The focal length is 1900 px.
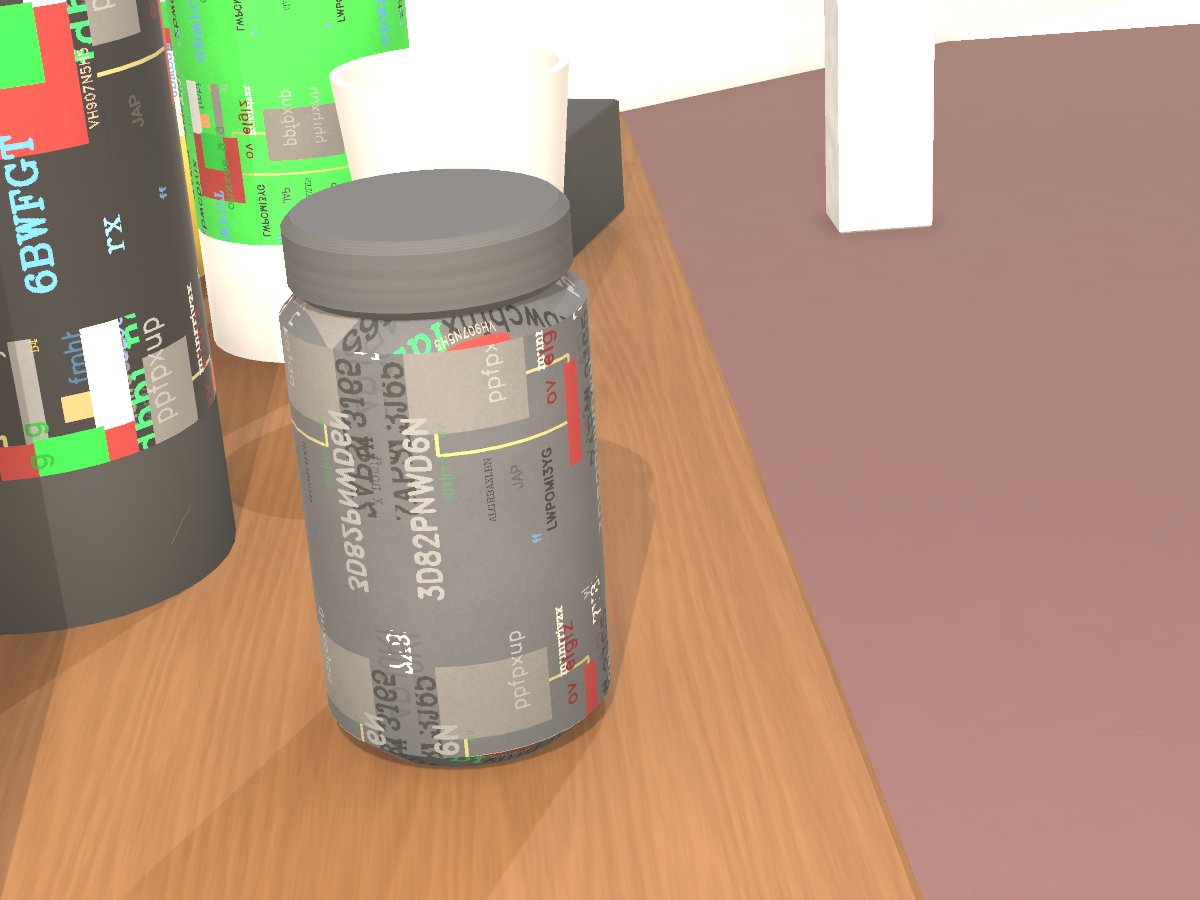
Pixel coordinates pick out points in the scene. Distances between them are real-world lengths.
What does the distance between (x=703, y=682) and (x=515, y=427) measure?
88 mm

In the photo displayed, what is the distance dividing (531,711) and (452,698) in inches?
0.66

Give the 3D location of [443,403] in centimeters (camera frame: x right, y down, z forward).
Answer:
(-2.9, -0.9, 35.2)

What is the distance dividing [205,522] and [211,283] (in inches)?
6.87

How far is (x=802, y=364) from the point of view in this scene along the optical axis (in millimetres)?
2905

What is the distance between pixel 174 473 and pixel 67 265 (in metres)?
0.061

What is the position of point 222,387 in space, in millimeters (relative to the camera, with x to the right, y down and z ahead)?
(-120, -20, 604)

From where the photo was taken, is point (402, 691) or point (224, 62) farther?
point (224, 62)

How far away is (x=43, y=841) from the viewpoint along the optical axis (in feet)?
1.222

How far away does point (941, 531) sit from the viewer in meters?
2.339

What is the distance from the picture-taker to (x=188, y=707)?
41.8 cm

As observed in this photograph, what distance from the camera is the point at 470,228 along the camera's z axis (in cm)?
35.0

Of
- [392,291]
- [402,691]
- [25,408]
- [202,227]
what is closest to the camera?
[392,291]

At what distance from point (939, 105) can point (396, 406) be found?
424.9 centimetres

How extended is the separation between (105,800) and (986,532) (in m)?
2.028

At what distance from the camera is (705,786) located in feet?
1.237

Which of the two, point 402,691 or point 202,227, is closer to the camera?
point 402,691

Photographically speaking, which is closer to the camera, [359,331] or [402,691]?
[359,331]

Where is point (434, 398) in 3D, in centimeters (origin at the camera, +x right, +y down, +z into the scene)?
(-3.1, -1.0, 35.1)

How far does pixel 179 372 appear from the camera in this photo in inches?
18.03

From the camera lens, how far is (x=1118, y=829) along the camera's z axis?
5.713 feet

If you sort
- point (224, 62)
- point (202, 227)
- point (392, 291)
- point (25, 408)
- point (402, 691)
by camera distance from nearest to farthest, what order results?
point (392, 291) → point (402, 691) → point (25, 408) → point (224, 62) → point (202, 227)

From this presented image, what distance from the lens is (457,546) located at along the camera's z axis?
1.191 feet
